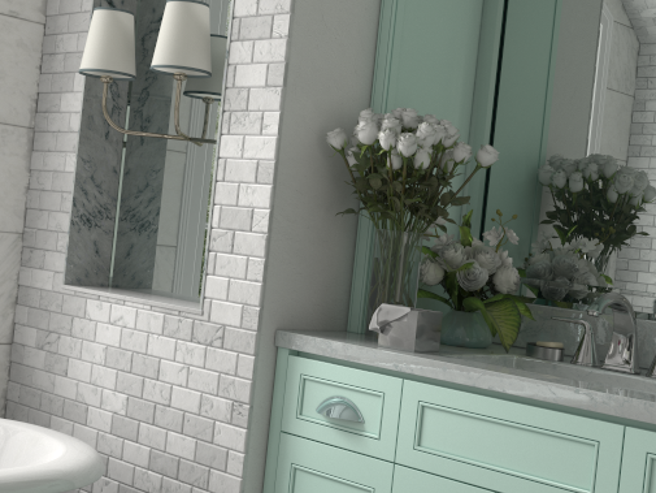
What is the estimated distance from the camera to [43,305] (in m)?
3.83

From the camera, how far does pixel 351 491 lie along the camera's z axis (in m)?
2.97

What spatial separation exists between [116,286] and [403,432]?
4.54 ft

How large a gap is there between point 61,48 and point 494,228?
1610 mm

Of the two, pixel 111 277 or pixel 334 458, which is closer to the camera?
pixel 334 458

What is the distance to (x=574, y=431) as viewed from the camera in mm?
2548

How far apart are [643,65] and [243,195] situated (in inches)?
46.5

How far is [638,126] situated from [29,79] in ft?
6.60

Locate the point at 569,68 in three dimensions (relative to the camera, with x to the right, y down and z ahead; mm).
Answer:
(712, -526, 3449)

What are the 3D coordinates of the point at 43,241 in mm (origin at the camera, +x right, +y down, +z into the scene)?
(-966, -18, 3858)

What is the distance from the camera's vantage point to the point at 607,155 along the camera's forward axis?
11.0ft

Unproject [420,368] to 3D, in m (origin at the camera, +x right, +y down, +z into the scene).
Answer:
(0.22, 0.30, 2.83)

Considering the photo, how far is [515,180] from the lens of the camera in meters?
3.55

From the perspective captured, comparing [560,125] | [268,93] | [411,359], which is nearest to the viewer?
[411,359]

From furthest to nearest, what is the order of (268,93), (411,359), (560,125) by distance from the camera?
(560,125)
(268,93)
(411,359)

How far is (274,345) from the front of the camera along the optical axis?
3178 millimetres

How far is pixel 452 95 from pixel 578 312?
0.77 m

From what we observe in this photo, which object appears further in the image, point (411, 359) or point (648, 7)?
point (648, 7)

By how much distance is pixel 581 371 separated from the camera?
3.09 meters

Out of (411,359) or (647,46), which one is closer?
(411,359)

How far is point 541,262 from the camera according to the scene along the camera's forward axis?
11.4 ft

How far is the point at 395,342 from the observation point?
9.77ft

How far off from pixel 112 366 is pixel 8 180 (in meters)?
0.80
